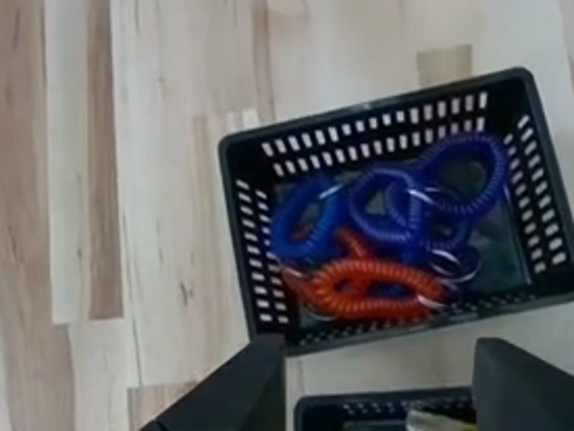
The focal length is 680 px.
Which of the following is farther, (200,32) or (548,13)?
(200,32)

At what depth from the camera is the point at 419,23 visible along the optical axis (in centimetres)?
39.4

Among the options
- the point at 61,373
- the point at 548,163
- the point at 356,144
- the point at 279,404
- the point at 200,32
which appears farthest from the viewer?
the point at 200,32

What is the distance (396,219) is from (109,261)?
171 mm

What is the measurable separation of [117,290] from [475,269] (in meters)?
0.202

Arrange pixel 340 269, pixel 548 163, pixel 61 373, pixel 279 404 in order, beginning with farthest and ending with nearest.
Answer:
pixel 61 373 → pixel 340 269 → pixel 548 163 → pixel 279 404

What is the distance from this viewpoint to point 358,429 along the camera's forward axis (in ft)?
1.099

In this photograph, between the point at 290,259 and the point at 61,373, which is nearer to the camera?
the point at 290,259

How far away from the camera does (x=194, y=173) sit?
15.74 inches

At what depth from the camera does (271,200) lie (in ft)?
1.244

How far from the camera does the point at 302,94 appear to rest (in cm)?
39.8

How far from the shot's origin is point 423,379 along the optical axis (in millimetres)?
350

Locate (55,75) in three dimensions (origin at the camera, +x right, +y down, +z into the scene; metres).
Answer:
(-0.144, -0.086, 0.432)

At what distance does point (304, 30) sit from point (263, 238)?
0.134m

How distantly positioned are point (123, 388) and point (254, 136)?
16.2 centimetres

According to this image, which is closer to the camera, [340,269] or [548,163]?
[548,163]

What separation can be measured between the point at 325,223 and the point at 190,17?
16.7 centimetres

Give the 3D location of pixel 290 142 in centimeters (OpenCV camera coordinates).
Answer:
(0.2, -3.7, 34.7)

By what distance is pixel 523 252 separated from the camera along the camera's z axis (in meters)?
0.349

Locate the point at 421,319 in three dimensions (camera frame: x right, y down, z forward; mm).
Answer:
(62, 48, 308)

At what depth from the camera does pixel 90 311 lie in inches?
15.47

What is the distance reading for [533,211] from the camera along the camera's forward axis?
0.334 m

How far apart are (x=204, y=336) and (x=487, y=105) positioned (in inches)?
7.69
